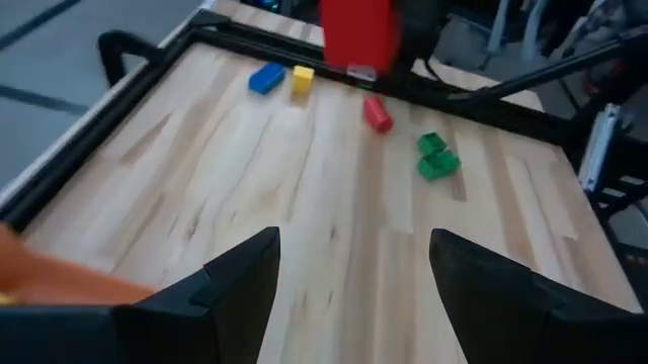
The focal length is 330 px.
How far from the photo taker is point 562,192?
1.800 ft

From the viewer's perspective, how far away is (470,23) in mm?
1956

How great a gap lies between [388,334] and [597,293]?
311mm

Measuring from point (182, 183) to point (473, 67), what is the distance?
7.420ft

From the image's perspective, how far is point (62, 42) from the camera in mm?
1768

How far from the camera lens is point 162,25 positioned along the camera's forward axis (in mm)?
2084

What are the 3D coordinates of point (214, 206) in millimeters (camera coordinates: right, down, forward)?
(-130, 25, 379)

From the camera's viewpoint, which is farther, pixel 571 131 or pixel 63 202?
pixel 571 131

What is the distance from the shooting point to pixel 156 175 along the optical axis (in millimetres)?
387

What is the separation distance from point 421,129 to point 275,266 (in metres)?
0.520

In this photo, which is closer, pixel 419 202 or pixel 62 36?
pixel 419 202

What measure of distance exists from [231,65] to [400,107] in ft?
1.006

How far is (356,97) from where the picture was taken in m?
0.585

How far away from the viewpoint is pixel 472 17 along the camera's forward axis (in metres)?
1.903

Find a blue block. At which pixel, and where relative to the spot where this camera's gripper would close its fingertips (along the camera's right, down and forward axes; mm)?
[266, 77], offset (-108, -195, 423)

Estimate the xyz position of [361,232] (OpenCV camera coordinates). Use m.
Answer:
(0.043, 0.057, 0.404)

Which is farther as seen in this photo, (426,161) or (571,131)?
(571,131)

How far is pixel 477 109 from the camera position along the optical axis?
62.0 cm
